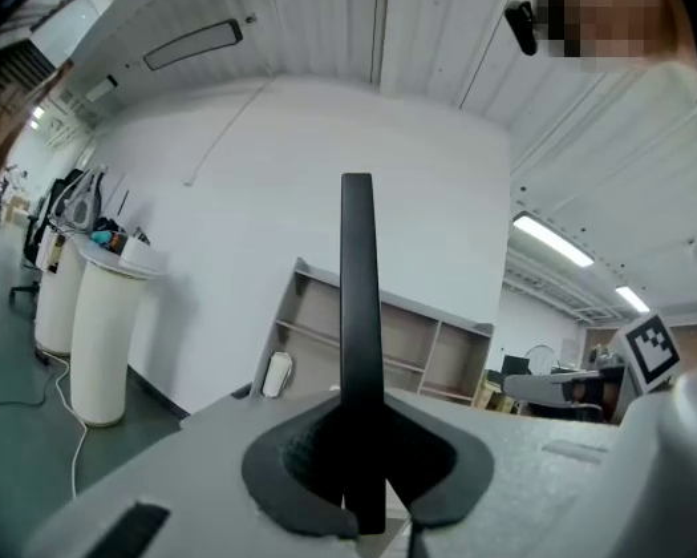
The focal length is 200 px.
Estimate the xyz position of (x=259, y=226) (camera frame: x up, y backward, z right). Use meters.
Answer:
(0.271, -0.977, -0.455)

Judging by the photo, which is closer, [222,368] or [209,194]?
[222,368]

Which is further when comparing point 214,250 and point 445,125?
point 445,125

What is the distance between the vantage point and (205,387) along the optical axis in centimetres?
82.3

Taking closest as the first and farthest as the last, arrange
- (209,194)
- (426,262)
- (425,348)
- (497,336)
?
(425,348), (426,262), (209,194), (497,336)

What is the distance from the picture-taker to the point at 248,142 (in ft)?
3.634

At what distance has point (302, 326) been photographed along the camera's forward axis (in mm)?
867

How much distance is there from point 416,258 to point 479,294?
37.5 cm

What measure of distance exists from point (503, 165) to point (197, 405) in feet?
7.740

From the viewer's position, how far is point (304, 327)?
0.866 meters

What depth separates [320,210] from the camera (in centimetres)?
98.1

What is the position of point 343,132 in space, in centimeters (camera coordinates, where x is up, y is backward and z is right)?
(90.7, -109.6, -4.3)

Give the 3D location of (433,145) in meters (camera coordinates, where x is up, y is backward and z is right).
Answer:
(0.842, -1.067, 0.514)

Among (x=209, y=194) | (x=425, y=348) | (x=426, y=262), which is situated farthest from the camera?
(x=209, y=194)

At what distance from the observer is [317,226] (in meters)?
0.964

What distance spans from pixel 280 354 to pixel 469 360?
33.46 inches

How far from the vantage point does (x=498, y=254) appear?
0.919 meters

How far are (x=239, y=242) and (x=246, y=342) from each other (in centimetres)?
49.7

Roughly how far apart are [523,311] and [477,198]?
13.499ft

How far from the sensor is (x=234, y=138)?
1.124m

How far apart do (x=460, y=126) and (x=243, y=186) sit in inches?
58.23

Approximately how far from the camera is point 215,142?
3.701 ft

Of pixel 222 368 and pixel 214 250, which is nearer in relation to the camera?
pixel 222 368
